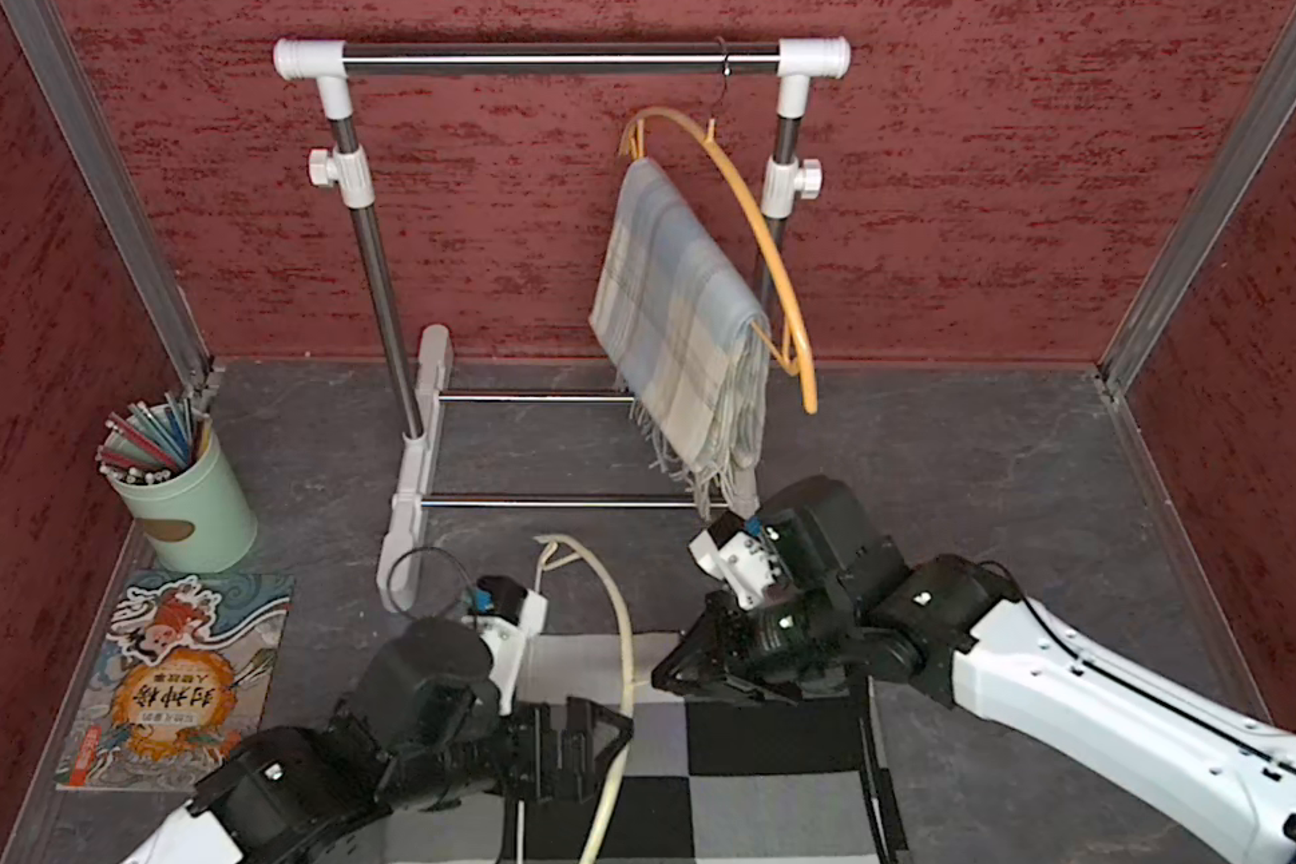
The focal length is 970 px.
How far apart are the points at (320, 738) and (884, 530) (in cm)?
69.7
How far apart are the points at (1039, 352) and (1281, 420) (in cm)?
32.4
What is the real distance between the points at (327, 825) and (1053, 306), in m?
1.054
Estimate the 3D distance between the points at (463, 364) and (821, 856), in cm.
71.8
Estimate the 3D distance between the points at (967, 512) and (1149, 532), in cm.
20.0
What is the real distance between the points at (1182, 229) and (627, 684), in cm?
82.5
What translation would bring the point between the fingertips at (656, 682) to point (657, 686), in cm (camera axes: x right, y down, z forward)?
0.1, 0.1, -1.1
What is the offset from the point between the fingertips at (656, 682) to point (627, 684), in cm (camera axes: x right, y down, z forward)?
-2.2, 0.5, 1.5
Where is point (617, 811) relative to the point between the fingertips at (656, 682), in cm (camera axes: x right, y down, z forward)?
-3.1, 9.3, -2.4
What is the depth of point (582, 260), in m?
1.140
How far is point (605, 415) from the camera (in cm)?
117.8
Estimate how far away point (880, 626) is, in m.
0.588
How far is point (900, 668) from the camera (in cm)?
57.8
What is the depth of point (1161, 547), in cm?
108.3
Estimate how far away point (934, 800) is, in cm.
88.9
